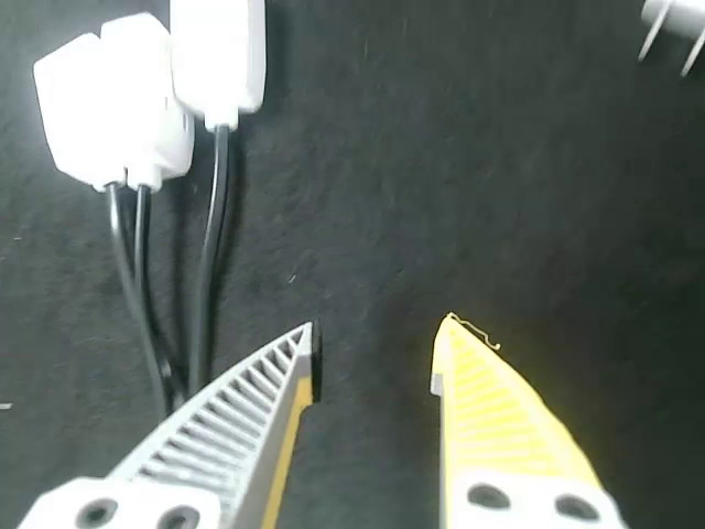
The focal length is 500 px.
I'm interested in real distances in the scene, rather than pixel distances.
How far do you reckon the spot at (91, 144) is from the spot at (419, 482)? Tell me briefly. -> About 14.9 cm apart.
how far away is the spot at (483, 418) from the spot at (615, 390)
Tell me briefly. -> About 6.8 cm.
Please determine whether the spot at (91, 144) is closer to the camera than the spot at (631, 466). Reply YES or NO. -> NO
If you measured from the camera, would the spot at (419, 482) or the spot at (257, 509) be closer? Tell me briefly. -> Closer: the spot at (257, 509)
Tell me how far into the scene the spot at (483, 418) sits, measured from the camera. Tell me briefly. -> Estimated at 9.4 cm.
